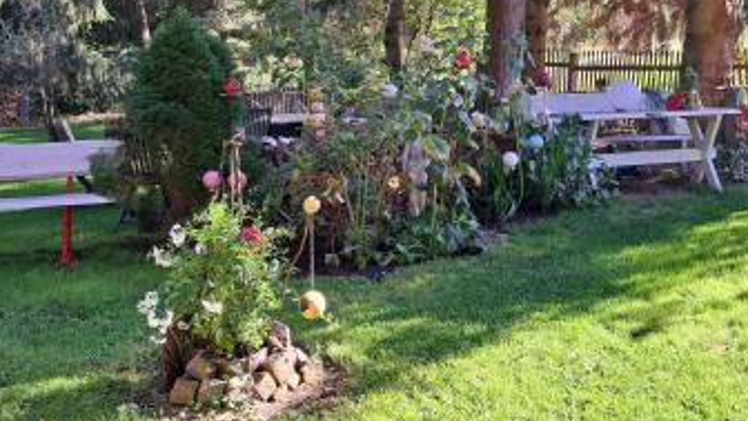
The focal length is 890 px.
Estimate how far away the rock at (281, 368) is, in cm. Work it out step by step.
Edge pixels: (264, 368), (295, 368)
Real size ≈ 11.7 cm
Size in pixels = 295 - 264 = 31 px
Depth = focal length · real size / size in pixels = 890 · 11.7 / 31 = 335.9 cm
